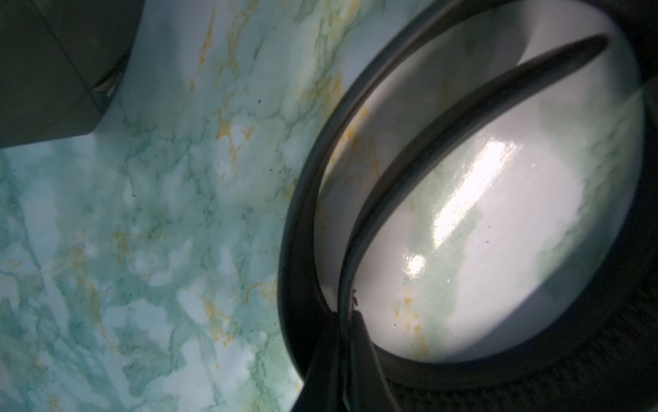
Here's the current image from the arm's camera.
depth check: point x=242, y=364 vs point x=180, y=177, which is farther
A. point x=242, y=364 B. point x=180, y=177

A

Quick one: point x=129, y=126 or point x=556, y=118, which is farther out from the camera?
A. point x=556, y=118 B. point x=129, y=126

B

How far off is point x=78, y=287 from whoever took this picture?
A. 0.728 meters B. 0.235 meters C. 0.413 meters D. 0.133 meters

D

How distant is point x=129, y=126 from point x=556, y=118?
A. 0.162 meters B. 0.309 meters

A

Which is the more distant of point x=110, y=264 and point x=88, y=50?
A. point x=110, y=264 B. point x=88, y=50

A

